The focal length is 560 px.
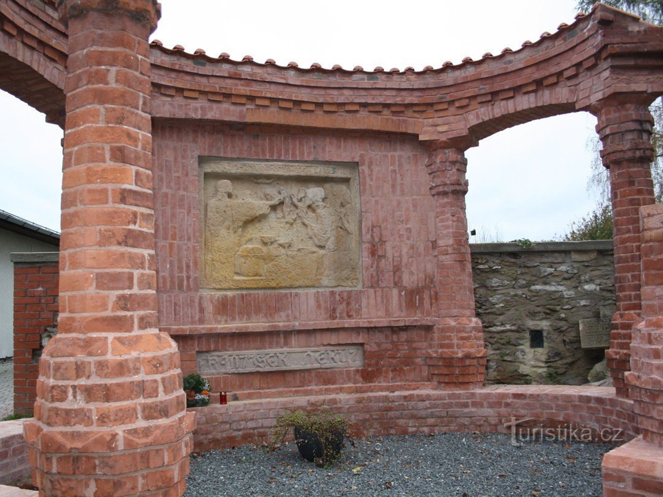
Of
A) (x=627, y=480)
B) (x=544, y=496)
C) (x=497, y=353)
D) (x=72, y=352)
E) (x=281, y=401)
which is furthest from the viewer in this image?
(x=497, y=353)

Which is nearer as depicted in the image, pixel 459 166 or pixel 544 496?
pixel 544 496

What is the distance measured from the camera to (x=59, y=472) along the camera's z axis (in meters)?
2.64

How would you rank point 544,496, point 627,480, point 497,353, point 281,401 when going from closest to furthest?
point 627,480 → point 544,496 → point 281,401 → point 497,353

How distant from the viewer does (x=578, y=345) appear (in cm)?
829

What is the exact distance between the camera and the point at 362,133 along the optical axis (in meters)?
7.73

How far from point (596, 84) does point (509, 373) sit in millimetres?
4162

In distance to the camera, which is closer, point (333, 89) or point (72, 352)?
point (72, 352)

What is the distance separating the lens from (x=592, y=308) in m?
8.26

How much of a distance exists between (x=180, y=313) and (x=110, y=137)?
416 cm

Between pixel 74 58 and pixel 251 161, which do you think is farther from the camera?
pixel 251 161

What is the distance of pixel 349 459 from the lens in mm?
6254

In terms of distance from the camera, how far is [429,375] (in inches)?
298

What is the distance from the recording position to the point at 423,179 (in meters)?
7.87

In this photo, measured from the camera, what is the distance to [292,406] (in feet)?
22.7

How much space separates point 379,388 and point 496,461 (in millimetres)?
1785

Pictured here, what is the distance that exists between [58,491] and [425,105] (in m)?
6.55

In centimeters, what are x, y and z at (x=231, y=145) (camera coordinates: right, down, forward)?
(-129, -133, 721)

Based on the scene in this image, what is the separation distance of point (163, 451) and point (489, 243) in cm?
659

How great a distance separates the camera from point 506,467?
5.92 m

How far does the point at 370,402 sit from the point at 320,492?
6.71 feet

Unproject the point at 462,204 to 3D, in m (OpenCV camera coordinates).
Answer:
(1.82, -0.61, 7.79)

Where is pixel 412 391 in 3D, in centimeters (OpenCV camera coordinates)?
(107, 189, 739)
